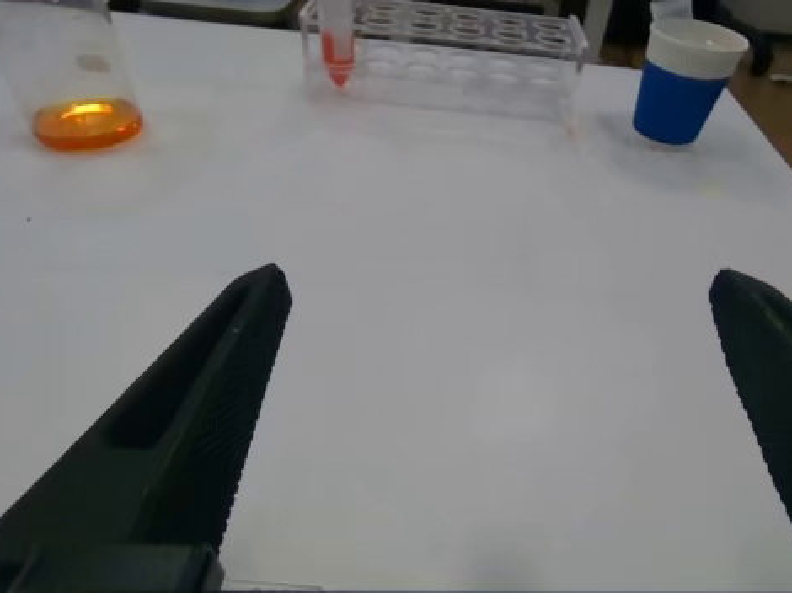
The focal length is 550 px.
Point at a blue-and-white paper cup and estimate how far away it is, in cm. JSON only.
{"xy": [696, 49], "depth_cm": 41.6}
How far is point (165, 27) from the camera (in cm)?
58.5
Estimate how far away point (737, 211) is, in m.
0.426
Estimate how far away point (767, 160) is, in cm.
48.9
